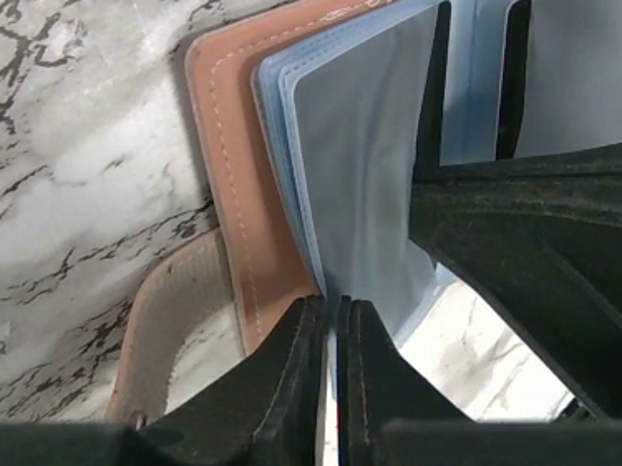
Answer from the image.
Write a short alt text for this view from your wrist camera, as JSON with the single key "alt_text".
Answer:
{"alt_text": "Black gripper fingers at a pinkish-tan item with blue-grey layers on a marbled surface"}
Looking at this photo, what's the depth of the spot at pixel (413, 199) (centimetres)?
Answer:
15.3 centimeters
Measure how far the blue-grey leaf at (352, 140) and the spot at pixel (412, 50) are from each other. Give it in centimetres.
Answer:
2.5 centimeters
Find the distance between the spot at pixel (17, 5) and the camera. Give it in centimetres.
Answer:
9.8 centimeters
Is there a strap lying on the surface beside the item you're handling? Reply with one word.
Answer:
Yes
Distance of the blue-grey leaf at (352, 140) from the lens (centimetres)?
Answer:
14.2 centimeters
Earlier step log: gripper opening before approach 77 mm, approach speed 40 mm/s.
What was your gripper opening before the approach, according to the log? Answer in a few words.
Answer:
77 mm
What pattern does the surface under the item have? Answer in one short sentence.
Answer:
It has a white marble pattern with dark grey veins.
